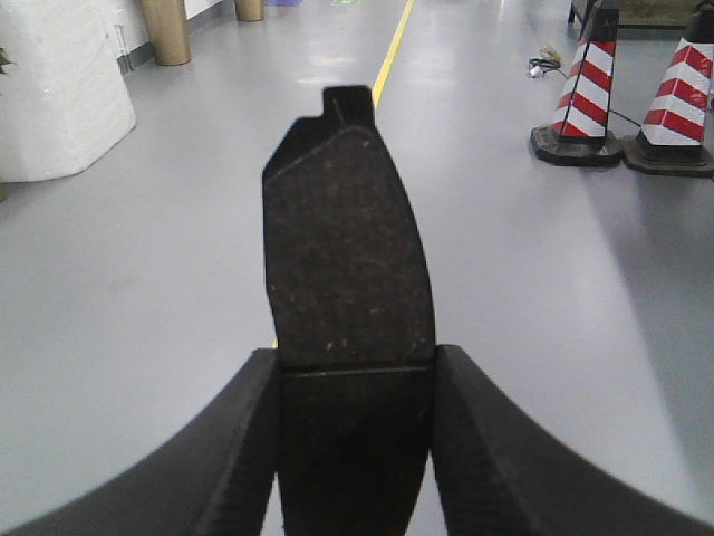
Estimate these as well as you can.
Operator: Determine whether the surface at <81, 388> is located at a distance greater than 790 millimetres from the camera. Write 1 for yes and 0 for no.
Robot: 1
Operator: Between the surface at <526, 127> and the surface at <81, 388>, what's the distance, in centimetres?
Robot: 234.6 centimetres
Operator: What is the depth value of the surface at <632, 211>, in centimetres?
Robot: 216.4 centimetres
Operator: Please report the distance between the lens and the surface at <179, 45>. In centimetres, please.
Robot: 383.4 centimetres
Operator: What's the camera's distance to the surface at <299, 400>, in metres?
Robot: 0.125 metres
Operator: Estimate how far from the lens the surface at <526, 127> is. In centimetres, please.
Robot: 285.5 centimetres
